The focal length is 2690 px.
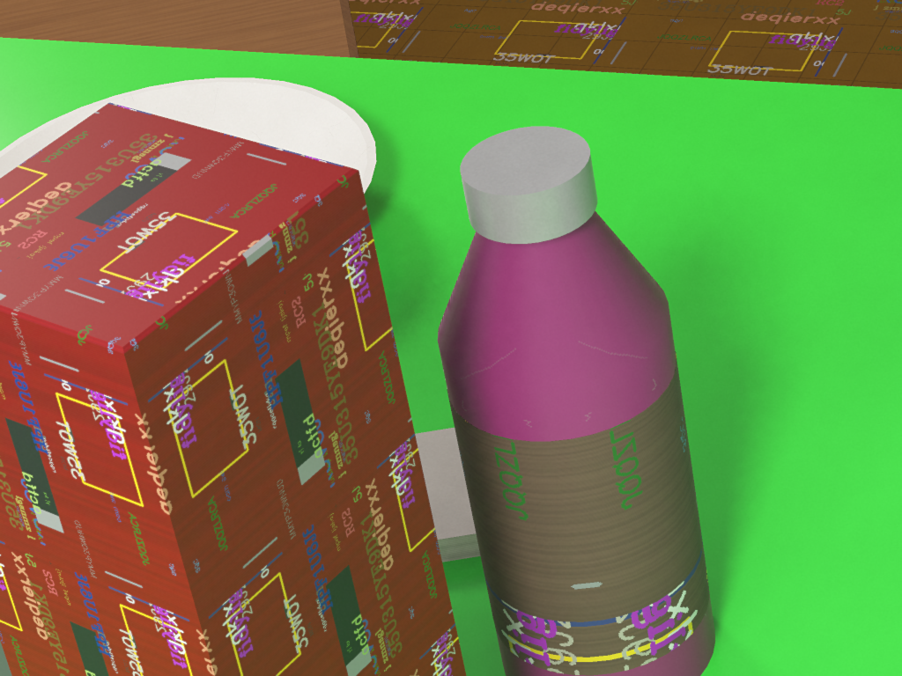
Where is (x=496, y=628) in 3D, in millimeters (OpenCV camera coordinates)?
(12, 74, 684)

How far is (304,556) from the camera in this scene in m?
0.550

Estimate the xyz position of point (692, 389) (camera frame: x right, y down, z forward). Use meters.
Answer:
(0.070, 0.015, 0.782)

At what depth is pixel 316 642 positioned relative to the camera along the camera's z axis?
0.560 metres

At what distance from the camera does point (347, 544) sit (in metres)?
0.561

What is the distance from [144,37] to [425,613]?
4.660 ft

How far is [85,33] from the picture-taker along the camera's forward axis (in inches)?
78.21

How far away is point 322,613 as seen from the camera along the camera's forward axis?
0.560 metres

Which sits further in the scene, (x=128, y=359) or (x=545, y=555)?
(x=545, y=555)

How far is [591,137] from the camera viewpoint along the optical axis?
2.986 feet

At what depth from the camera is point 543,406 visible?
61.9 centimetres

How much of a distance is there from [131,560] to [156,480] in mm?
29

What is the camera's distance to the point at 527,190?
0.603 m

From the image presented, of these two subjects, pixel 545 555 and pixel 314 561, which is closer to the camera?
pixel 314 561

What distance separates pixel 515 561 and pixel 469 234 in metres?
0.237

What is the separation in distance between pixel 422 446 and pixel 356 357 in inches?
8.74

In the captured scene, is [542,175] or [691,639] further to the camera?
[691,639]
